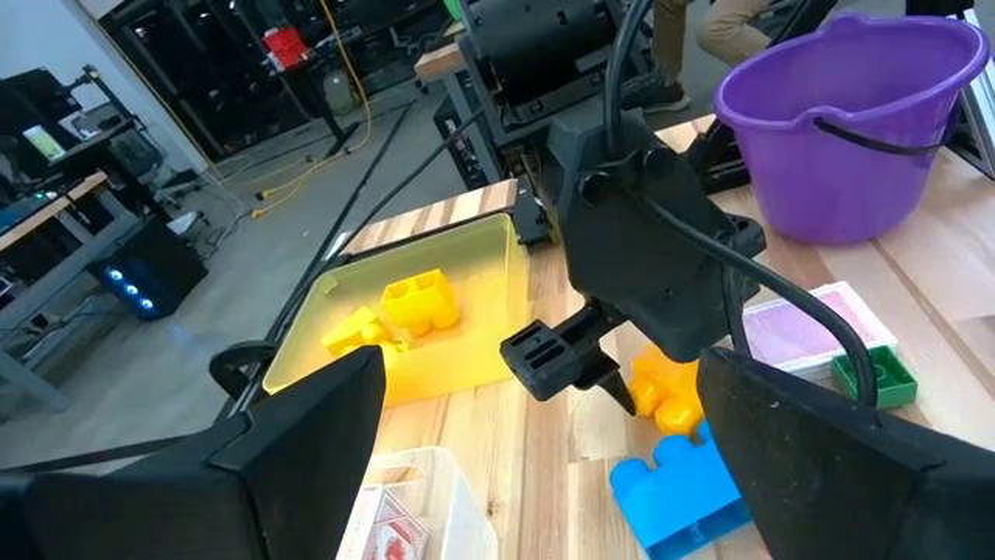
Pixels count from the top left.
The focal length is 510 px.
Question: Please estimate the fingertips' distance from the yellow plastic building brick @ (420, 297).
Answer: 16.4 inches

Question: Please estimate the fingertips' distance from the yellow bin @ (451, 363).
Answer: 13.3 inches

